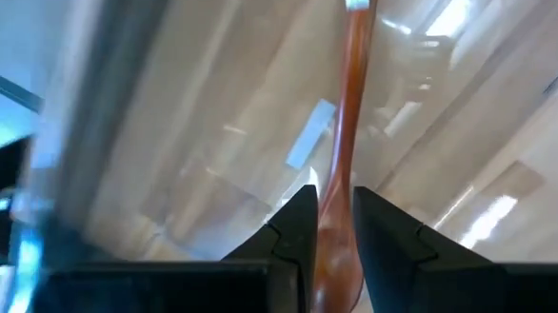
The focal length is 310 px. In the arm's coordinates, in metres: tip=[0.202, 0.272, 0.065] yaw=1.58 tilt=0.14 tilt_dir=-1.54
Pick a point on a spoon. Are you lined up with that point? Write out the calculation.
Spoon: pixel (354, 113)
Where the gripper would land: (342, 137)
Gap right in the image ≈ 0.006 m
Gap up in the image ≈ 0.013 m
Image right, in the arm's axes = (cos(yaw), sin(yaw)) = (cos(1.58), sin(1.58)) = (-0.009, 1.000)
Image up, in the arm's axes = (-sin(yaw), cos(yaw)) = (-1.000, -0.009)
Move = gap right × image right + gap up × image up = 0.006 × (-0.009, 1.000) + 0.013 × (-1.000, -0.009) = (-0.013, 0.006) m
Target = tip + move = (0.202, 0.272) + (-0.013, 0.006) = (0.189, 0.278) m
Distance to move = √((-0.013)² + 0.006²) = 0.014 m
Lined up (within 0.02 m)? 0.014 < 0.02, so yes
